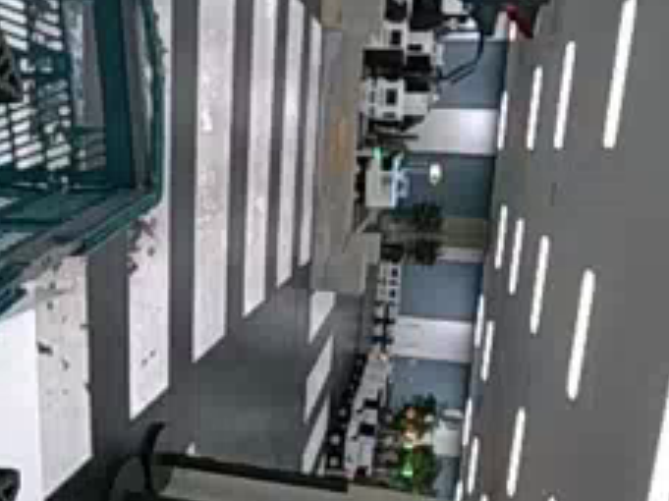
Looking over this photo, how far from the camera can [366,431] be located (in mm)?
9930

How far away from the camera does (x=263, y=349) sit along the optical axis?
480.4cm

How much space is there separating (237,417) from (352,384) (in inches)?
286.83

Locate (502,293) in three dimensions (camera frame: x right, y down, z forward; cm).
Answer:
(288.8, 76.9, 1157.3)

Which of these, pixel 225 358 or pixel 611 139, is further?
pixel 611 139

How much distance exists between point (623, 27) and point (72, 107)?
254.06 inches

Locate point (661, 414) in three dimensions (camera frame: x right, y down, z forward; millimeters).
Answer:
(2049, 1045, 4235)

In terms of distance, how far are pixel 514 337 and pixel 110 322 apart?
8.438m

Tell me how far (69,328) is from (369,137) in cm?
821.1

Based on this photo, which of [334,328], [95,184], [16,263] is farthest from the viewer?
[334,328]

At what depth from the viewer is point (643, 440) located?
4460 mm

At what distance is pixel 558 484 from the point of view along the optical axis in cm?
647.4

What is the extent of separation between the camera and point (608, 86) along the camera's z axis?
643.1 centimetres

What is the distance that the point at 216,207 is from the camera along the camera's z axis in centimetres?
341.3

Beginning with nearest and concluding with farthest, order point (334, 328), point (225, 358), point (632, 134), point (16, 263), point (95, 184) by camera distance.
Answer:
point (16, 263)
point (95, 184)
point (225, 358)
point (632, 134)
point (334, 328)

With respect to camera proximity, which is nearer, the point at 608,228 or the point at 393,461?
the point at 608,228

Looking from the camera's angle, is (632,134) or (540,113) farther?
(540,113)

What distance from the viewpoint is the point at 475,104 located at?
13.960 metres

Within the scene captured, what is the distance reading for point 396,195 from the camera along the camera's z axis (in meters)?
9.600

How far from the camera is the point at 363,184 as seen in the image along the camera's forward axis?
364.59 inches

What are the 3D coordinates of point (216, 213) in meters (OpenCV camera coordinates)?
(-0.643, -0.196, 3.418)

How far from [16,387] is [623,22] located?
6.518 meters

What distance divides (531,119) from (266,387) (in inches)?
288.26
